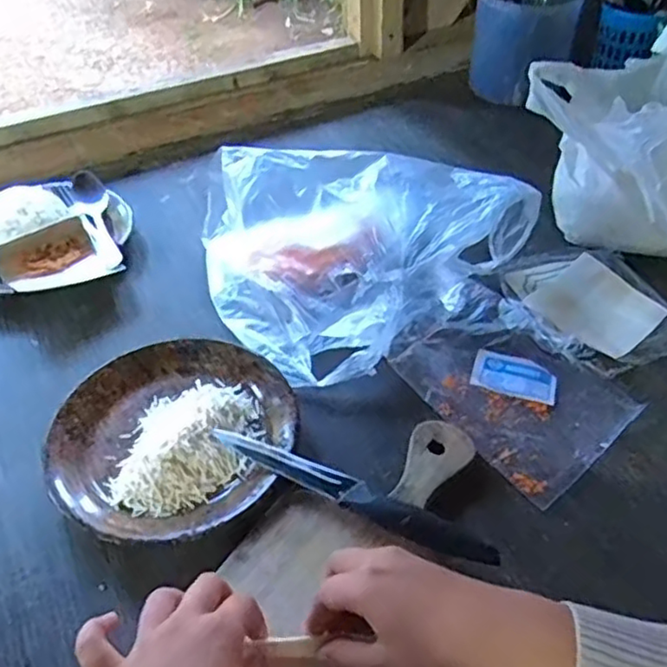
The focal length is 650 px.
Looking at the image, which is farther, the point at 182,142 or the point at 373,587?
the point at 182,142

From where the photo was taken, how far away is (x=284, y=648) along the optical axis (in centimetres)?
39.3

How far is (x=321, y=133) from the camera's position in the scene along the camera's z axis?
0.877 metres

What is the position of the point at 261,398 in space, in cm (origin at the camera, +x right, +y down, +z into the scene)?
(-5.9, 5.3, 53.3)

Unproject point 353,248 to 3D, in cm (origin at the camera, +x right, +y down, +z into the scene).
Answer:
(1.9, -7.9, 59.6)

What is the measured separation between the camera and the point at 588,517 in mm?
474

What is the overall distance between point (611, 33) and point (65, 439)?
33.36 inches

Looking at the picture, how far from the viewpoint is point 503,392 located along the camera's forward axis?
544mm

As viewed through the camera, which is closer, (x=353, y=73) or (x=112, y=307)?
(x=112, y=307)

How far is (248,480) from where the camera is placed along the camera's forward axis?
482 millimetres

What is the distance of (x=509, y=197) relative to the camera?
0.604 metres

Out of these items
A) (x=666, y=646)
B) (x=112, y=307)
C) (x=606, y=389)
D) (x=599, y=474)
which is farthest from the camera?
(x=112, y=307)

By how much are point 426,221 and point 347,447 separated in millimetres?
224

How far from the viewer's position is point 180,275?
0.663 meters

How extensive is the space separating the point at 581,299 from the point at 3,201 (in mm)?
592

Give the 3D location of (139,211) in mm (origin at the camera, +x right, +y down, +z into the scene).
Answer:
(-220, -138, 734)

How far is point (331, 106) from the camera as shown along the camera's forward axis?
922mm

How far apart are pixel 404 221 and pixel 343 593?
1.163 ft

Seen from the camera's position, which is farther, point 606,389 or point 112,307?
point 112,307

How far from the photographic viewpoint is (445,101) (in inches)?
36.75

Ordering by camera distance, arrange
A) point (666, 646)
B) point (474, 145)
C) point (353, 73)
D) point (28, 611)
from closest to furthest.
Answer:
point (666, 646), point (28, 611), point (474, 145), point (353, 73)

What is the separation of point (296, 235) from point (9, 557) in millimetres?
359
